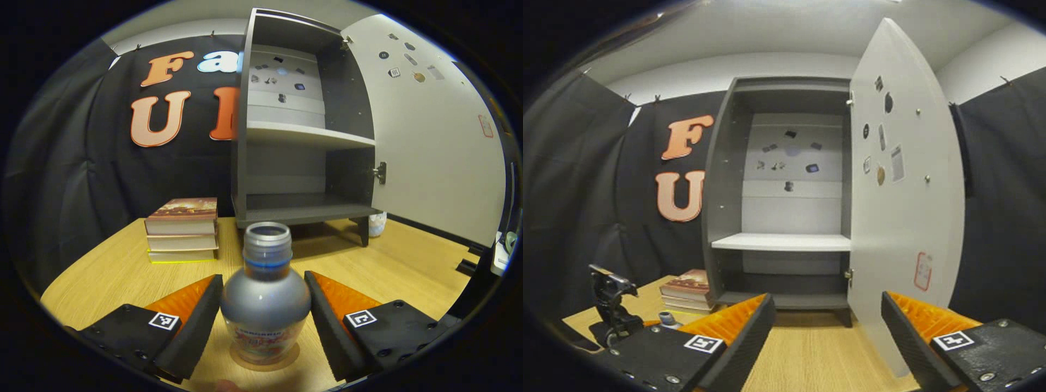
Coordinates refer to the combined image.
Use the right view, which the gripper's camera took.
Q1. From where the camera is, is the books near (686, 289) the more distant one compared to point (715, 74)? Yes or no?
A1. No

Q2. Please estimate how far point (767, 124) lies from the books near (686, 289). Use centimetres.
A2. Around 25.8 centimetres, point to point.

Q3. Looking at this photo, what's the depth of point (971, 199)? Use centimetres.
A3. The depth is 27.8 centimetres.

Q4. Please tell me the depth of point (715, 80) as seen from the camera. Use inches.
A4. Looks like 23.9 inches.

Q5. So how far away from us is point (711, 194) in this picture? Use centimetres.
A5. That's 19.8 centimetres.

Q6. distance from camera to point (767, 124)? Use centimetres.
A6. About 27.9 centimetres from the camera.

